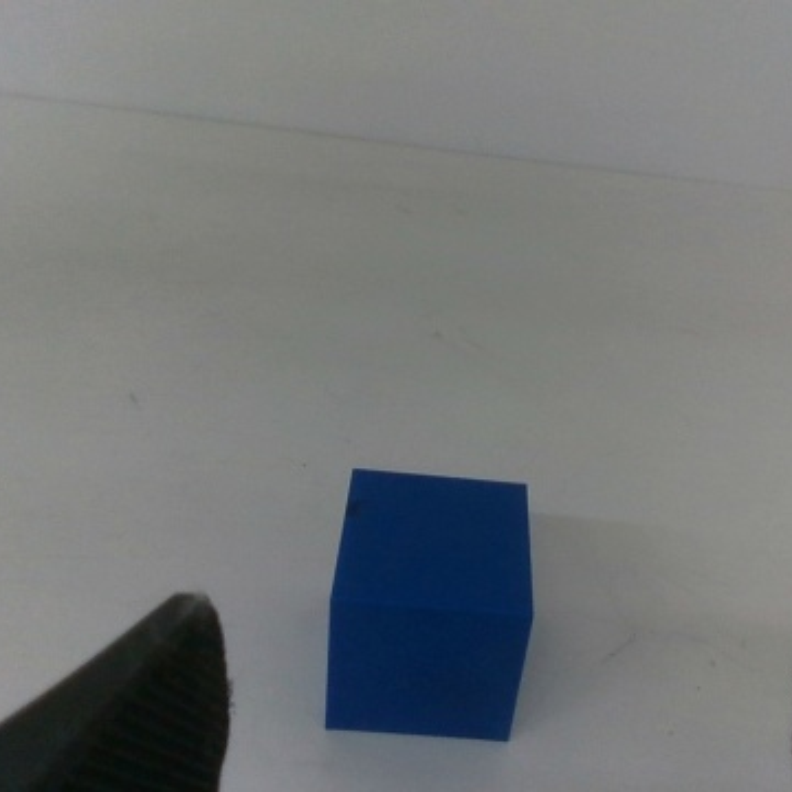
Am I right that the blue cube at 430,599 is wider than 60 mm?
nope
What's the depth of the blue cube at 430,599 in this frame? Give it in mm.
239 mm
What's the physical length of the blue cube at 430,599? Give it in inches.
2.7 in
